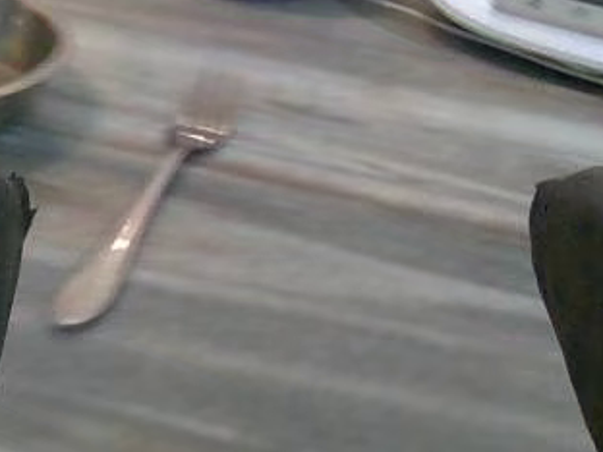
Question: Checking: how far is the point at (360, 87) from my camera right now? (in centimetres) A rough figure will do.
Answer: Roughly 41 cm from the viewpoint.

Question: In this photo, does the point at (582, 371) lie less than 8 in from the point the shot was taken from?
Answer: Yep

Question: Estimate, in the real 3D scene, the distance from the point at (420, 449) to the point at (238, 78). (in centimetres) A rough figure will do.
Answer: The distance is about 23 cm.

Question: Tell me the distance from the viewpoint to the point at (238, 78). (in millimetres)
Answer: 390 mm.

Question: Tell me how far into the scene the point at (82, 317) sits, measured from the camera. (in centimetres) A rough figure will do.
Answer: Approximately 22 cm.

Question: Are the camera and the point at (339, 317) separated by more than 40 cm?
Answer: Nope

